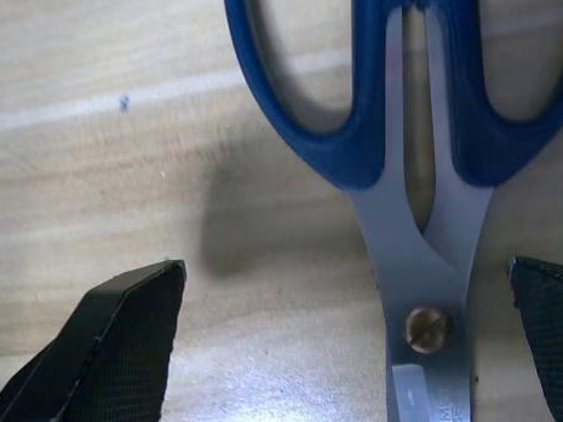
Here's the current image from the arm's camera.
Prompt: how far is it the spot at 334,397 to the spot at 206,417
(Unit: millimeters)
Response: They're about 32 millimeters apart.

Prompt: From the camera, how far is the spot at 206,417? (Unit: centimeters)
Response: Approximately 11.5 centimeters.

